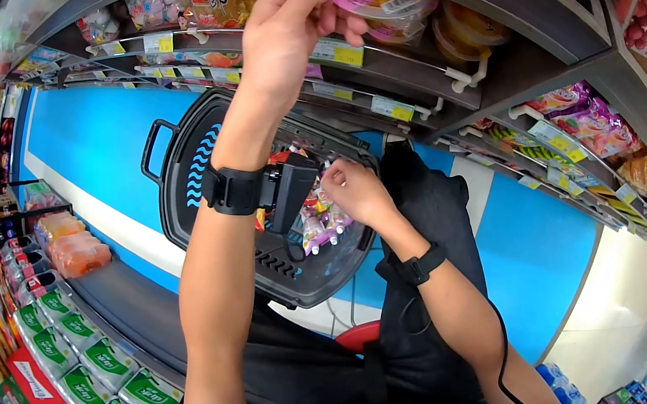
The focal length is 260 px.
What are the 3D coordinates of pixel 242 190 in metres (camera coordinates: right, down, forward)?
(-0.062, -0.008, 0.190)

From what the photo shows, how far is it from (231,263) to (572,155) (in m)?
0.499

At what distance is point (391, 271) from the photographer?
340mm

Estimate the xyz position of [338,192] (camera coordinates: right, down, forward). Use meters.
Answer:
(0.020, -0.013, 0.337)

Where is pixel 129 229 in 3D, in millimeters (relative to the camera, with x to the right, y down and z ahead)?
(-867, 121, 906)

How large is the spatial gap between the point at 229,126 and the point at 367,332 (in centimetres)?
46.5

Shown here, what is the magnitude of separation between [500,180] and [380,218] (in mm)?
686

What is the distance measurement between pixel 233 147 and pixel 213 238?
0.076 metres

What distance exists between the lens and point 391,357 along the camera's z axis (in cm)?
37.1

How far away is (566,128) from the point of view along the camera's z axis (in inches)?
9.33

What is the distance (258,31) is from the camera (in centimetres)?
13.7

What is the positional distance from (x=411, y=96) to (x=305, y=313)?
2.640 ft

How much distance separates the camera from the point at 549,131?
0.842 ft

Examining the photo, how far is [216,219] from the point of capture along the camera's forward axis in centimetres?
19.8

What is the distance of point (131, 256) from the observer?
3.070 feet

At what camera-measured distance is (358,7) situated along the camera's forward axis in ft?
0.478

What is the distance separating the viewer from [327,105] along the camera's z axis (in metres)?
0.706
